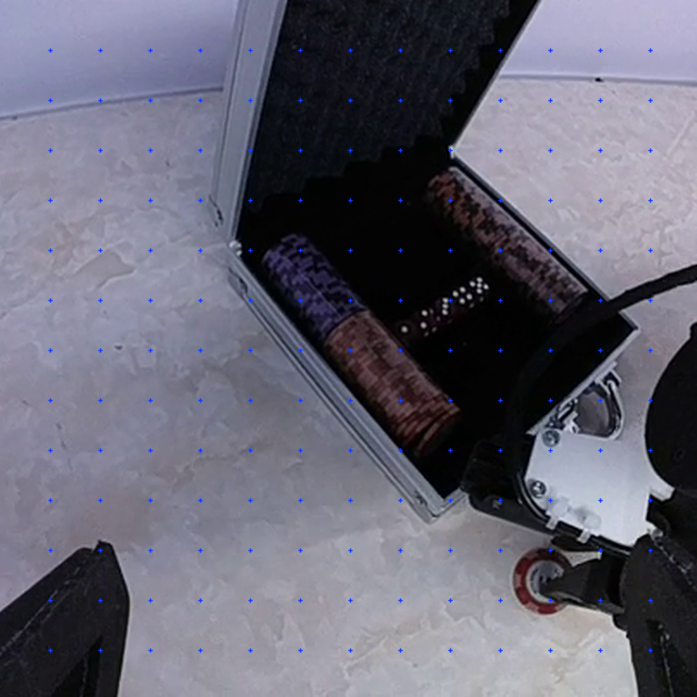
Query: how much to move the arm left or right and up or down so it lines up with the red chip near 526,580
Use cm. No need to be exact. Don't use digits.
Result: right: nine centimetres, down: twenty centimetres
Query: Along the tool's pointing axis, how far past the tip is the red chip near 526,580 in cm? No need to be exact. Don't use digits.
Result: fourteen centimetres
